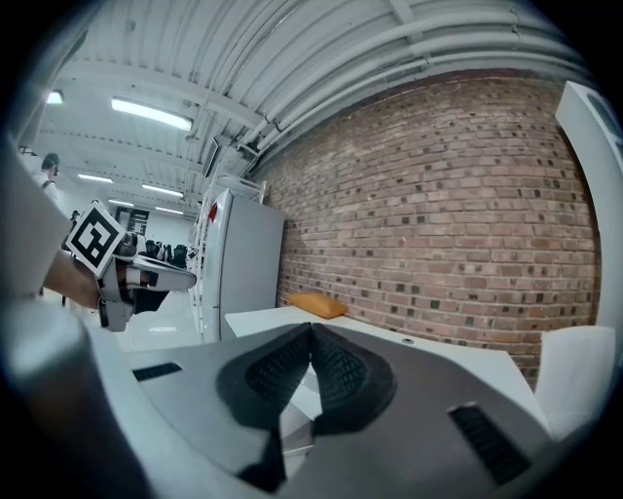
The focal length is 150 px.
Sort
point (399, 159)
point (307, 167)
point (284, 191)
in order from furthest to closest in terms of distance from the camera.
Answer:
point (284, 191) → point (307, 167) → point (399, 159)

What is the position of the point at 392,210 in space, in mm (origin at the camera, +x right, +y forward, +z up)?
(445, 757, 227)

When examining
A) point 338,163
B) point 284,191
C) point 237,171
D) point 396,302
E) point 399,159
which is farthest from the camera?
point 237,171

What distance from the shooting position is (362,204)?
35.04 inches

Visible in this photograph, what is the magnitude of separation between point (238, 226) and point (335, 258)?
736 millimetres

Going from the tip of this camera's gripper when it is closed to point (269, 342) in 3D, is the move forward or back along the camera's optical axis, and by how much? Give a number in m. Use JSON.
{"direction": "back", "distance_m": 0.031}

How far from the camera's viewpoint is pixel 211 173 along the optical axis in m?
2.504

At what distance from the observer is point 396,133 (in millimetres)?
758

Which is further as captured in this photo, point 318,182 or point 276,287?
point 276,287

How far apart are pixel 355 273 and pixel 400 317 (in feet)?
1.155

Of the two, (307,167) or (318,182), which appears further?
(307,167)

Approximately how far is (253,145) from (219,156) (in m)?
0.747

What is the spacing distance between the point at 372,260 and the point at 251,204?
37.94 inches

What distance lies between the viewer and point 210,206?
4.440 ft

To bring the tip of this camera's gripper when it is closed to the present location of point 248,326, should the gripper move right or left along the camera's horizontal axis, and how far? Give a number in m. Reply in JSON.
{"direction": "left", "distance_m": 0.293}

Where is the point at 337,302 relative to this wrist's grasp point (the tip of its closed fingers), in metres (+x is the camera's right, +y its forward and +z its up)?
(0.147, 0.740, -0.262)

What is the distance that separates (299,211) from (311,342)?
4.201 feet

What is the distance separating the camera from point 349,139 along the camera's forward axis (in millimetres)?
1018

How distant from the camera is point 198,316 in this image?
1175 mm

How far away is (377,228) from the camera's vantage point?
811mm

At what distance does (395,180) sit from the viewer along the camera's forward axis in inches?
29.73

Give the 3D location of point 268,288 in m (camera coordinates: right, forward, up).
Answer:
(-0.395, 1.214, -0.336)

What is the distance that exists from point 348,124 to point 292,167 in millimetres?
740

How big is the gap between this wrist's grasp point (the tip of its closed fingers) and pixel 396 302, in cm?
75.7

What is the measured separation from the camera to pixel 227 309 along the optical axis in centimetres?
93.9

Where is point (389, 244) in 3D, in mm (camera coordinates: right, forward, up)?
(416, 752, 33)

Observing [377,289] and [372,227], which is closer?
[377,289]
